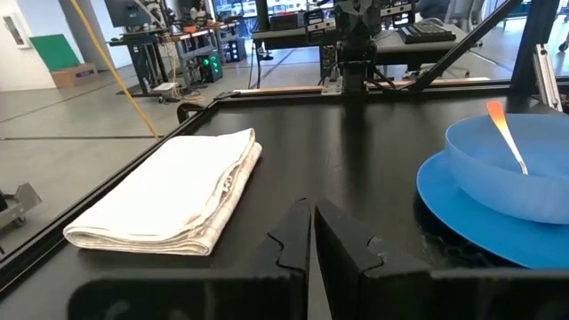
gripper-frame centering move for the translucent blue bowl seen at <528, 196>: Right by 8.1 inches and down by 2.4 inches
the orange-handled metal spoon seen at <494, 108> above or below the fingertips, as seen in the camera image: Above
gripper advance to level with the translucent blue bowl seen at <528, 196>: 5.3 inches
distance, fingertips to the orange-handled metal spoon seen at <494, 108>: 15.2 inches
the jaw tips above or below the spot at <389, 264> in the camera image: Above
